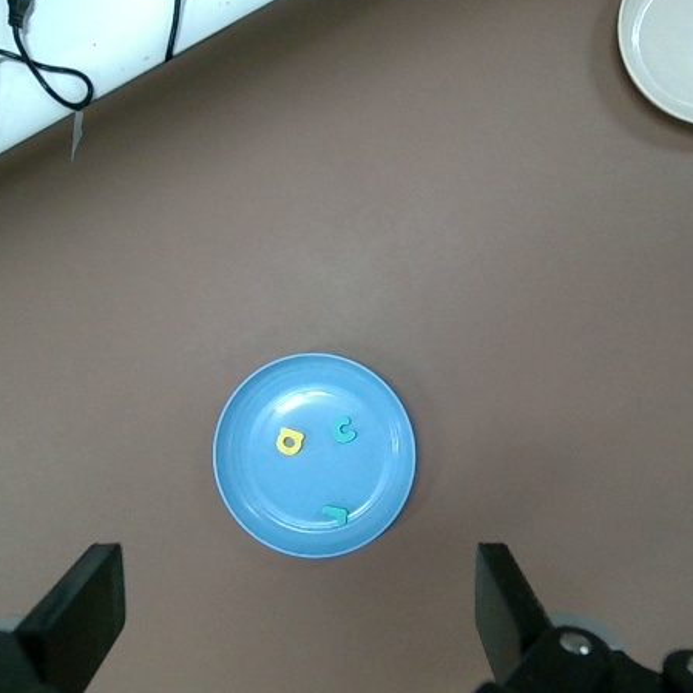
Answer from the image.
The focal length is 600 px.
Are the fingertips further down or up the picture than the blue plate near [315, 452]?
down

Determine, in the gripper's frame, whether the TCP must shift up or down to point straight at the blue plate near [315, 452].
down

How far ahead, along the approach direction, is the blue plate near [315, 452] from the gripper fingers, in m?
0.426 meters

